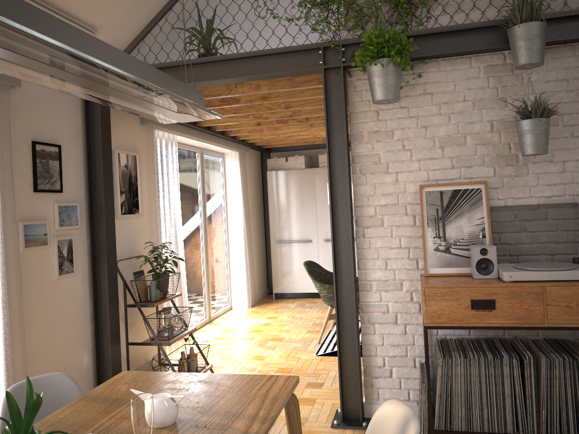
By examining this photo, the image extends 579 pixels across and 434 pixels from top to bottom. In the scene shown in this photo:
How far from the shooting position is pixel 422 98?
327 centimetres

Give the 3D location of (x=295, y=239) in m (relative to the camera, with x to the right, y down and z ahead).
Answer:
(0.09, 0.68, 7.72)

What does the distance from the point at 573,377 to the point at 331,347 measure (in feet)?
8.83

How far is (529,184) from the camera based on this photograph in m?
3.12

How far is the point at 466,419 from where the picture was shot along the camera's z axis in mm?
2771

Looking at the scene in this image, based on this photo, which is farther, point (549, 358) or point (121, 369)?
point (121, 369)

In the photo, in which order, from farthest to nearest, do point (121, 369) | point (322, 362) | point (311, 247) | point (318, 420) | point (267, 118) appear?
point (311, 247), point (267, 118), point (322, 362), point (121, 369), point (318, 420)

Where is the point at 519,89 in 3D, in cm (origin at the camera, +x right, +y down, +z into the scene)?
(144, -67, 313)

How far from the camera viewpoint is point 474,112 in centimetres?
320

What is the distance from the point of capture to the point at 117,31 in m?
3.53

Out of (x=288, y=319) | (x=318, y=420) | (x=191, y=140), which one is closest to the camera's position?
(x=318, y=420)

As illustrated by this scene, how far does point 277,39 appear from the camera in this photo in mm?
5452

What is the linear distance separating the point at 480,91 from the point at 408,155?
0.60 meters

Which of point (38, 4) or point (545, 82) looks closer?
point (38, 4)

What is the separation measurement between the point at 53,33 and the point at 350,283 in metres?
2.53

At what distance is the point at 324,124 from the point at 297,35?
1.09m

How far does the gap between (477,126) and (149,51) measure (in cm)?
238

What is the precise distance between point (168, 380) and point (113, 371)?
1906 mm

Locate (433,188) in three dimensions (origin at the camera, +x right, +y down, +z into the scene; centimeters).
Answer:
(93, -5, 321)

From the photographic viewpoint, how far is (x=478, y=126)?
3189 mm

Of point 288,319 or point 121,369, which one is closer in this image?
point 121,369

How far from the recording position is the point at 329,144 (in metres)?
3.37

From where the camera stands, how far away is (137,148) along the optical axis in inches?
178
